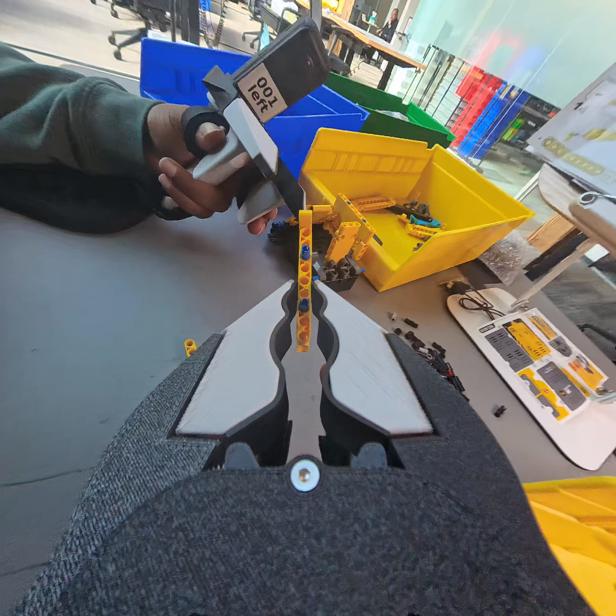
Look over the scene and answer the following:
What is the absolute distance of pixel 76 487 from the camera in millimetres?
144

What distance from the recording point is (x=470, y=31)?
372.5cm

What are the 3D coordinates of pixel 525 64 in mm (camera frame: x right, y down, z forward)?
(2715, -3044, 3228)

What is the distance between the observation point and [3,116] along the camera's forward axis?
21.9 cm

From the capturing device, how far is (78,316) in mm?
199

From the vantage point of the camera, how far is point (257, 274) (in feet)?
0.933

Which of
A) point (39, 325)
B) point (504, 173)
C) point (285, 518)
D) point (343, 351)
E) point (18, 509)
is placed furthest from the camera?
point (504, 173)

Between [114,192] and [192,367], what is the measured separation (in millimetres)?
282

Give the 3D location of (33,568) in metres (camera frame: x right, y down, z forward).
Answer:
(-0.130, 0.124, 0.123)

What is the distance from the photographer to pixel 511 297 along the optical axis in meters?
0.419

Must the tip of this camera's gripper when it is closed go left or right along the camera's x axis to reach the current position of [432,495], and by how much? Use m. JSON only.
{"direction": "right", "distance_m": 0.023}

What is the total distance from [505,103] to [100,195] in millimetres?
5269

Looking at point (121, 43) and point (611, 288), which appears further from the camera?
point (611, 288)

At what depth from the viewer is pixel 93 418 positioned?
0.539 ft

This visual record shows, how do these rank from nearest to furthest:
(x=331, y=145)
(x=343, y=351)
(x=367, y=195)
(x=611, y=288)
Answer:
(x=343, y=351)
(x=331, y=145)
(x=367, y=195)
(x=611, y=288)

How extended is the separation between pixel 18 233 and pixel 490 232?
515 mm

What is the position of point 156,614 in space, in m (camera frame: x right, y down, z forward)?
(-0.021, 0.043, 0.036)

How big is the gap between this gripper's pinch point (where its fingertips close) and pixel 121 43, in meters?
3.494

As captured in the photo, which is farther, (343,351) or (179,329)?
(179,329)

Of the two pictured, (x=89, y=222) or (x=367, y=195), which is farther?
(x=367, y=195)

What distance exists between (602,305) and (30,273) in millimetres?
3489

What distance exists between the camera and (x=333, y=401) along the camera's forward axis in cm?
7.1

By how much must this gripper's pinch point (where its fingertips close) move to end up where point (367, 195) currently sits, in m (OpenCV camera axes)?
(0.108, -0.189, 0.316)

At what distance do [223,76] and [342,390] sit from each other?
21.5 centimetres

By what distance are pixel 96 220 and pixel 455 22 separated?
6.052m

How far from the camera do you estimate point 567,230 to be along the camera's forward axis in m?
1.905

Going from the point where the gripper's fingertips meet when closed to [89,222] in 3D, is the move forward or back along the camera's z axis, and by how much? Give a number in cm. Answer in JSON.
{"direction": "forward", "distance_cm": 9.1}
